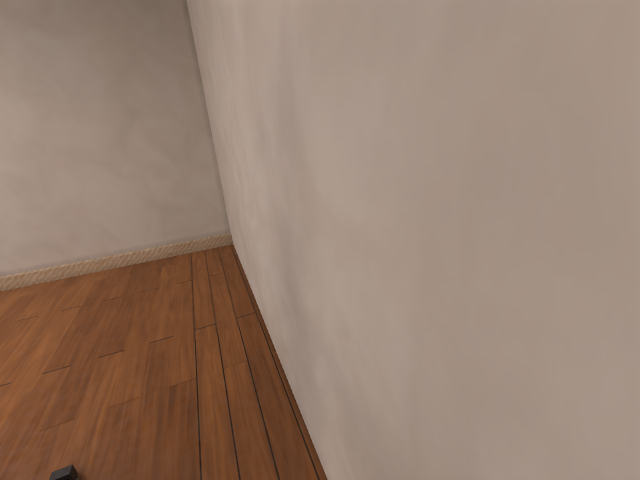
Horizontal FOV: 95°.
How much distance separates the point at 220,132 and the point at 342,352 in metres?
2.002

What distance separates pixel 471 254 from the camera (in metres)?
0.281

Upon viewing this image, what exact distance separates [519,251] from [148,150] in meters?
3.274

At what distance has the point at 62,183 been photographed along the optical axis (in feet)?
8.712

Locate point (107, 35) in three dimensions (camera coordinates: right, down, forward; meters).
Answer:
(-1.764, -1.697, 2.447)

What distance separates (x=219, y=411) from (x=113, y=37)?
2998 mm

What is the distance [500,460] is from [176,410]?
157.3cm

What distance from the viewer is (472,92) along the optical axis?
246mm

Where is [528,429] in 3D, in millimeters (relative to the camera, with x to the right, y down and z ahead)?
(185, 168, 262)

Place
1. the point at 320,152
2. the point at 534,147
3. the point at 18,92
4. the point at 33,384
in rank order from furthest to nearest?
the point at 18,92, the point at 33,384, the point at 320,152, the point at 534,147

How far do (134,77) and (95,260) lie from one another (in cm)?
175.4

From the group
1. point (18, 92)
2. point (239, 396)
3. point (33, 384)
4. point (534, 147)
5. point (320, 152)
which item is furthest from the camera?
point (18, 92)

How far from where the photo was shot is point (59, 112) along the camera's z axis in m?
2.490

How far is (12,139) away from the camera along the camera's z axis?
2.432 meters

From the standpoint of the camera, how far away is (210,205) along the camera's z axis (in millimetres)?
3217

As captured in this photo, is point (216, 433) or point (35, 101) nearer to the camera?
point (216, 433)

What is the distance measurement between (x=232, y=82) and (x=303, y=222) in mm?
905

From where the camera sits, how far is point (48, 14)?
7.475 ft

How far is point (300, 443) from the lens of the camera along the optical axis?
1263 millimetres

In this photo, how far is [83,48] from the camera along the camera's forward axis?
7.931ft

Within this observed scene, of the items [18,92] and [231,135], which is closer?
[231,135]

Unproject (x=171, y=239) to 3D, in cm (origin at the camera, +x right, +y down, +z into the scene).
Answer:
(-160.0, -0.5, 317.7)
